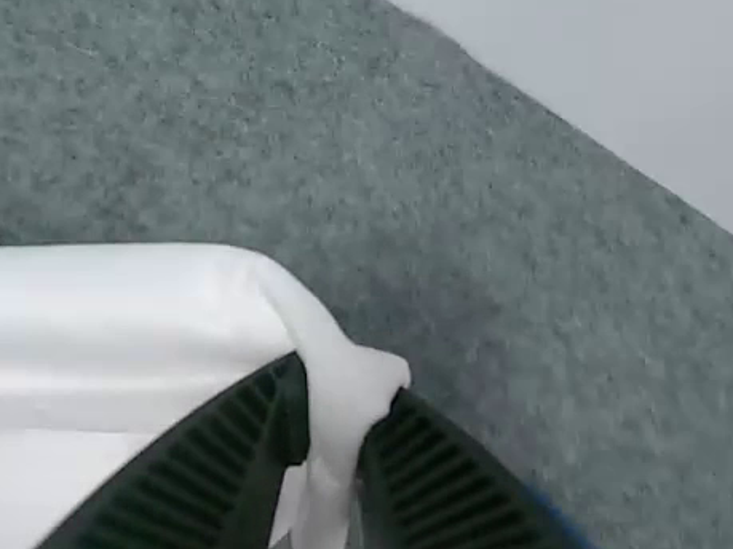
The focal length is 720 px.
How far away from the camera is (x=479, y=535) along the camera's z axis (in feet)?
0.294

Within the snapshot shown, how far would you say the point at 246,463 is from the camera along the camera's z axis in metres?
0.103

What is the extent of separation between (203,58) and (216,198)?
0.077 meters

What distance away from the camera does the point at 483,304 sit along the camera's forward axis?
40.3 centimetres

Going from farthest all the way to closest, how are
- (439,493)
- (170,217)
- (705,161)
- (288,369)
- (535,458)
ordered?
(705,161), (535,458), (170,217), (288,369), (439,493)

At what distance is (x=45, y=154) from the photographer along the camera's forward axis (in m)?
0.321

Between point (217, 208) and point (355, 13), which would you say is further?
point (355, 13)

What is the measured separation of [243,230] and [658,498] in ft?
0.926

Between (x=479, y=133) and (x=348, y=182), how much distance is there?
0.100 metres

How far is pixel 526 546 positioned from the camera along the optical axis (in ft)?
0.284

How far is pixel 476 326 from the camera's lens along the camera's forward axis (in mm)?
397

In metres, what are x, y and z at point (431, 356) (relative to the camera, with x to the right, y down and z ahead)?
(0.034, 0.043, 0.380)

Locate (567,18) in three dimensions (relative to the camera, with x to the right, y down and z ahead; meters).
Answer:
(0.115, -0.147, 0.407)

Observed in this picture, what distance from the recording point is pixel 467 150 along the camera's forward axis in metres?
0.428

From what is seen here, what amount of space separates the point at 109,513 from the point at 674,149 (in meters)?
0.454

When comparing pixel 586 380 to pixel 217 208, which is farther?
pixel 586 380

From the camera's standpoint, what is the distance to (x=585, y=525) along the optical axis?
0.394m

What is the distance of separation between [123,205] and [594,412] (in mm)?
280

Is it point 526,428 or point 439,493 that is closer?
point 439,493

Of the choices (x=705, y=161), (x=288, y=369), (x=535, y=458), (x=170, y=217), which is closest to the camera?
(x=288, y=369)

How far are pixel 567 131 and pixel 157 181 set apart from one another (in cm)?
27.0

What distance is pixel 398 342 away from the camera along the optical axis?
0.373m

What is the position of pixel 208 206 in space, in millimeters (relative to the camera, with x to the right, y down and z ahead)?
(-76, -33, 347)
